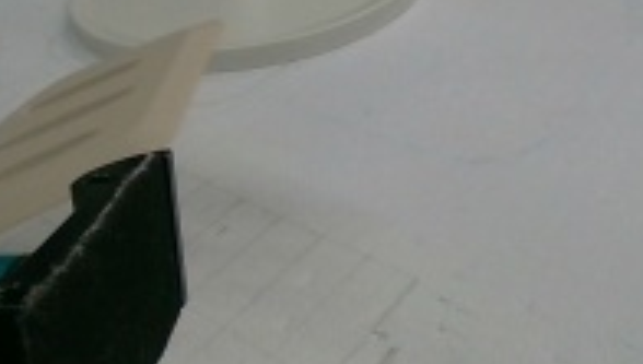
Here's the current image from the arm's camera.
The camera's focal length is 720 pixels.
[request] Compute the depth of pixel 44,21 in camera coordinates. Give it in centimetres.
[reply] 42.7 cm
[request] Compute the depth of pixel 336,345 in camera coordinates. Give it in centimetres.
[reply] 21.1 cm
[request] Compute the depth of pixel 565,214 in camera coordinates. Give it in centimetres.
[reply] 24.1 cm
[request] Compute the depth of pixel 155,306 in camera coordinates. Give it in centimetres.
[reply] 9.6 cm
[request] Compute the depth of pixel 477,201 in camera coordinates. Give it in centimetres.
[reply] 25.2 cm
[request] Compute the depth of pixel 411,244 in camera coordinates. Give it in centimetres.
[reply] 24.0 cm
